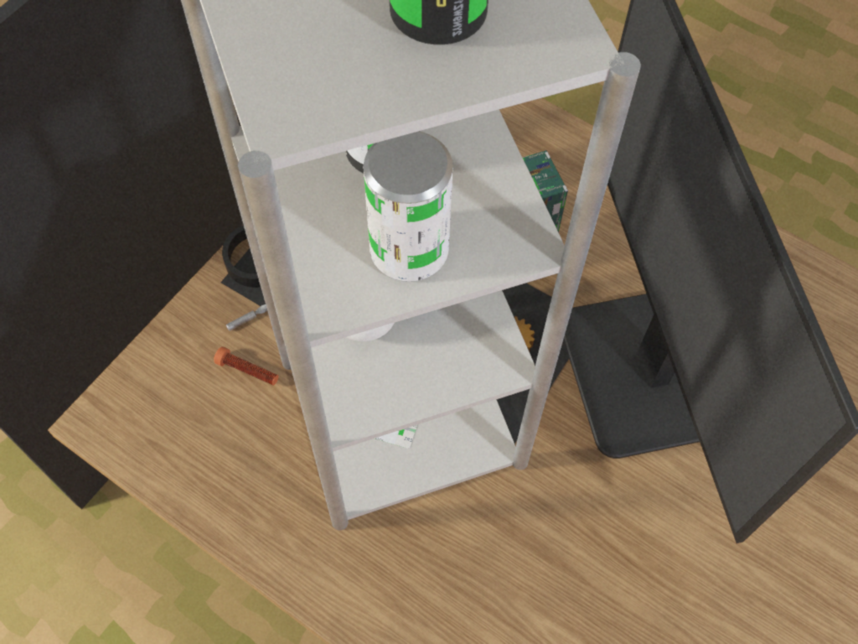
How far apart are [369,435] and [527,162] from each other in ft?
1.435

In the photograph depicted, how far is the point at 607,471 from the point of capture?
50.21 inches

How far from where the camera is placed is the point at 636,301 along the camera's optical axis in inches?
54.23

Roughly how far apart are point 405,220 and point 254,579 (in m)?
0.628

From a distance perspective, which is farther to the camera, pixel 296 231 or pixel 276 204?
pixel 296 231

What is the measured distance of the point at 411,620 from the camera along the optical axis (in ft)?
3.896

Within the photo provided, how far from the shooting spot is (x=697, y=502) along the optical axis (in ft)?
4.126

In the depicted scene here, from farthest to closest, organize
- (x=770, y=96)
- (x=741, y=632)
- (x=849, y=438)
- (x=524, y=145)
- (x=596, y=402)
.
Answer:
(x=770, y=96) > (x=524, y=145) > (x=596, y=402) > (x=741, y=632) > (x=849, y=438)

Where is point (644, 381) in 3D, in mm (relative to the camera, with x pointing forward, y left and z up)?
(1322, -283, -78)

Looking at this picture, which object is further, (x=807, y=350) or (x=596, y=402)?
(x=596, y=402)

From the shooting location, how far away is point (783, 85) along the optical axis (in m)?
2.589

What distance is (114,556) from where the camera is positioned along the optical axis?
6.594 feet

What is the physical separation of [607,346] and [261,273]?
0.489 meters

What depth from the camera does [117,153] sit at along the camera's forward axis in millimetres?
1529

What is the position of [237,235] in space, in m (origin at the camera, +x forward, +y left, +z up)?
(1.408, 0.268, 0.121)

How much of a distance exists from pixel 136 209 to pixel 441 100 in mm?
1144

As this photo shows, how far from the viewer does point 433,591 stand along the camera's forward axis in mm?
1203
